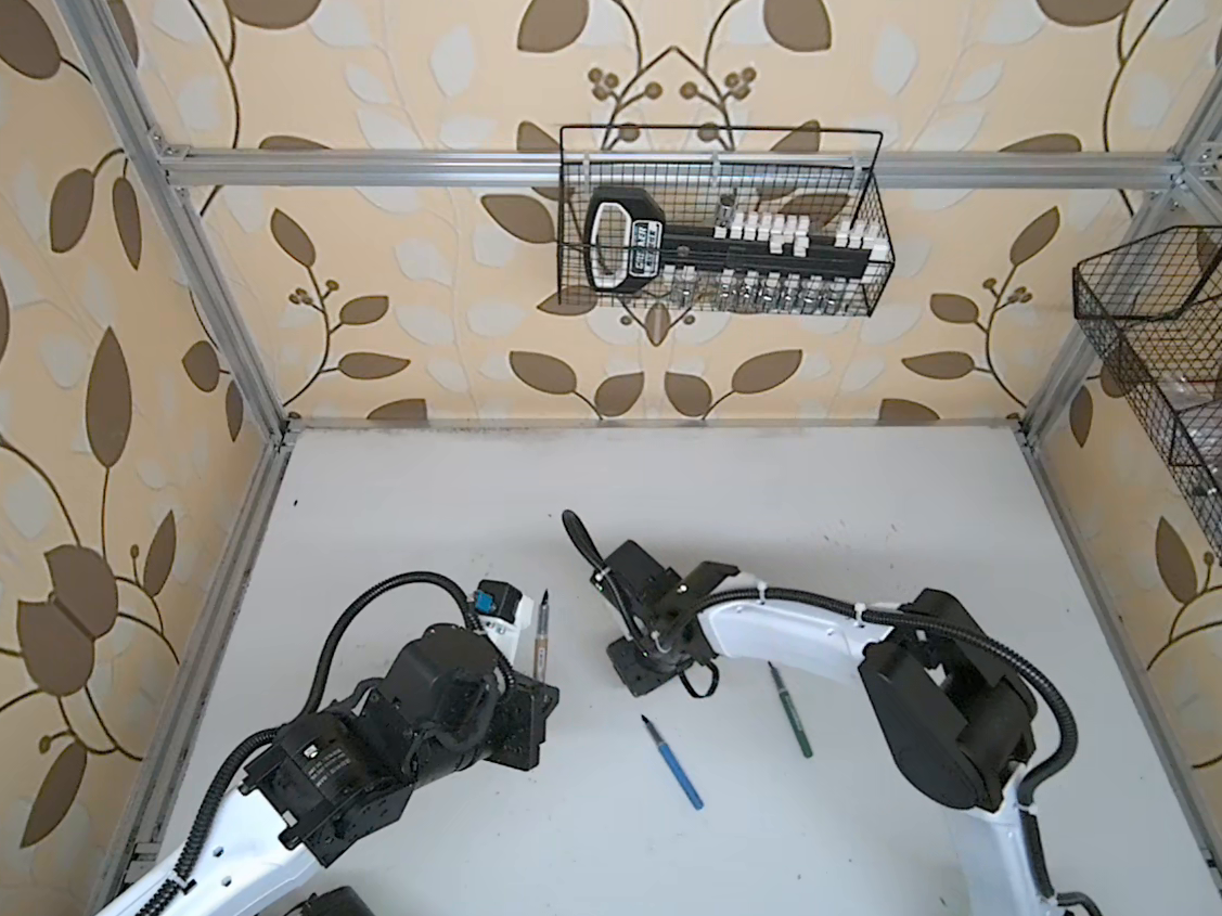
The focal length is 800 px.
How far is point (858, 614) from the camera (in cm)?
57.3
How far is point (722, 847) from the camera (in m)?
0.844
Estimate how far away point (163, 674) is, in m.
0.991
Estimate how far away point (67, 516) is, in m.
0.808
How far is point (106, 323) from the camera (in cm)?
87.3
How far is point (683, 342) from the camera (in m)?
1.140
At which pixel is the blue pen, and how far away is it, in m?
(674, 764), 0.885 m
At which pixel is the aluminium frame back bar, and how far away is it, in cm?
(176, 167), 93.0 cm
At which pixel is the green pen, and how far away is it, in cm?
(808, 751), 89.9 cm
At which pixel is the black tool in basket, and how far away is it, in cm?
(630, 242), 84.6 cm
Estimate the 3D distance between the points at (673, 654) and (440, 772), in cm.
23.3
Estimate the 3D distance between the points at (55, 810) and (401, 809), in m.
0.500
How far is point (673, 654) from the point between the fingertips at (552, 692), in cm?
12.1
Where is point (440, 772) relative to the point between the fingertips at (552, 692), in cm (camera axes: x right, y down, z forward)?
-7.0, 2.0, -16.4
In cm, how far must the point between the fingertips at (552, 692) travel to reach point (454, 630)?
20.0
